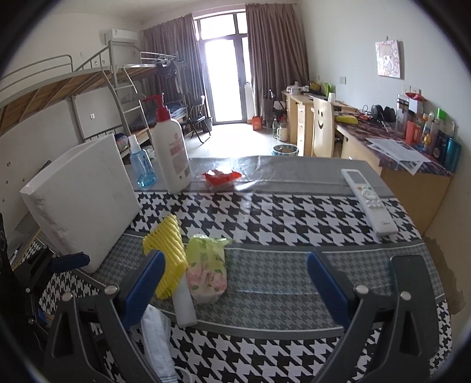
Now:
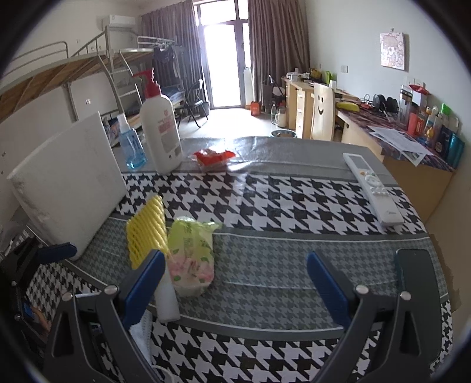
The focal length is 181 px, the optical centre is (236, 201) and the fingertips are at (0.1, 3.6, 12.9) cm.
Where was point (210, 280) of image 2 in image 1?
[224, 288]
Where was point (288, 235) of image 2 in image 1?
[291, 248]
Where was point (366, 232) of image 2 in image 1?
[362, 242]
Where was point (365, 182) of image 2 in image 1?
[361, 196]
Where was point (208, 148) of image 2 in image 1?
[216, 169]
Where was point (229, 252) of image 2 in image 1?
[239, 264]
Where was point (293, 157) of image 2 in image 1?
[295, 175]
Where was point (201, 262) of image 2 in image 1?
[215, 274]
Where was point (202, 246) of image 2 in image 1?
[216, 260]
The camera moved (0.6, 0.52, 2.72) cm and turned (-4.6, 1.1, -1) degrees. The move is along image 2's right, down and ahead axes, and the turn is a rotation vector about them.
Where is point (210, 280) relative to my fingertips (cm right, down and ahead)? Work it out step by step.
In image 1: (224, 288)
Lens distortion: small
Corrected for the turn = (224, 288) rotated by (4.6, -1.1, 1) degrees = (220, 271)
Disparity in x = 220 - 210 = 10 px
Pixels from centre = 220 - 236 = -16 px
Depth = (focal length * move right - pixels from centre * move ahead) / disparity = (181 * 0.6 - (-16) * 2.72) / 10 = (108.6 - (-43.52)) / 10 = 152.12 / 10 = 15.2 cm
Right of the camera ~ -2.3 cm
Down from the camera ~ 7.2 cm
From the fingertips = (right, down, depth) - fingertips = (-2.3, 7.2, 15.2) - (0.1, 3.6, 12.9) = (-2.4, 3.6, 2.3) cm
Between the fingers? no
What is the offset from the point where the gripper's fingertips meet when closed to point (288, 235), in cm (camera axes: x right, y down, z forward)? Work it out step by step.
In image 1: (291, 248)
Lens distortion: small
Corrected for the turn = (291, 248) rotated by (4.6, -1.1, 1) degrees = (286, 233)
Disparity in x = 286 - 288 = -2 px, too small to triangulate
Depth by eye ~ 20.3 cm
Right of the camera ~ 6.1 cm
Down from the camera ~ 4.1 cm
From the fingertips = (right, down, depth) - fingertips = (6.1, 4.1, 20.3) - (0.1, 3.6, 12.9) = (6.0, 0.5, 7.4) cm
Between the fingers? no
